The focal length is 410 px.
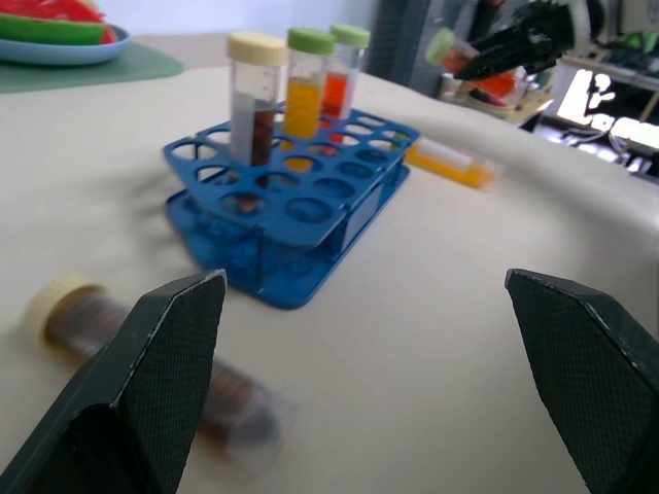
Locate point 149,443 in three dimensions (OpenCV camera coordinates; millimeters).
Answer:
(-28, 30, 62)

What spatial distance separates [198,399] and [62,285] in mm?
126

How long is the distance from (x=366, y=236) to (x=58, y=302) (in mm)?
200

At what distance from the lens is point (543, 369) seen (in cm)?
8.6

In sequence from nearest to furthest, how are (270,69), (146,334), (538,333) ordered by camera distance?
(146,334), (538,333), (270,69)

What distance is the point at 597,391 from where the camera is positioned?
68 mm

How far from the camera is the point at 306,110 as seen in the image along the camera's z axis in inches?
12.34

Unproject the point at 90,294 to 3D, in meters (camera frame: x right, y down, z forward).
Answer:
(-0.105, 0.021, 0.177)

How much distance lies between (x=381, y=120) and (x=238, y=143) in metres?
0.18

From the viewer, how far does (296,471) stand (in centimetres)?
15.6

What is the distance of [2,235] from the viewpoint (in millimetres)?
235

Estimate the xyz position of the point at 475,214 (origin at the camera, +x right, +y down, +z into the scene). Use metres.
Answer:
(0.131, -0.029, 0.371)

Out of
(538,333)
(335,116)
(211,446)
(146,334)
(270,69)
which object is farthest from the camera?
(335,116)

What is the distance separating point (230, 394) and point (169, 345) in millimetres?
93

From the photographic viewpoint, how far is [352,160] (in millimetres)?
306

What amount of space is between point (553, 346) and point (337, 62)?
1.072 ft

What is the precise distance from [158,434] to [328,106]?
35.1cm

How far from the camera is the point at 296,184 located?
0.861ft

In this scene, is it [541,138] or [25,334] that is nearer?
[25,334]

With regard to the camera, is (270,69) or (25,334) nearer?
(25,334)

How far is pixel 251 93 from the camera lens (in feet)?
0.79

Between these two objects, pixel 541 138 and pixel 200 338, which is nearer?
pixel 200 338

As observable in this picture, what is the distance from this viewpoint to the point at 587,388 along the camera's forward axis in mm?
70
